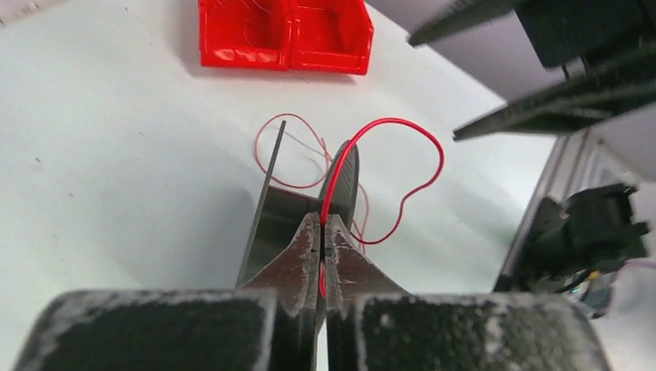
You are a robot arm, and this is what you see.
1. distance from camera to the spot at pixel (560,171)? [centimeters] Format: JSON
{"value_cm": 64.0}
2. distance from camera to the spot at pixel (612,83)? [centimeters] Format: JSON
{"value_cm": 15.1}
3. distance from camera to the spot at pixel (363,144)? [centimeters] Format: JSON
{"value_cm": 56.0}
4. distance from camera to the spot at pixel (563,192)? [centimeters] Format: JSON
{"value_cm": 61.9}
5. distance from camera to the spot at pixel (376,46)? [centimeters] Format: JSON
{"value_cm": 66.8}
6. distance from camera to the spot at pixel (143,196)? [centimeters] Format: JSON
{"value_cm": 44.2}
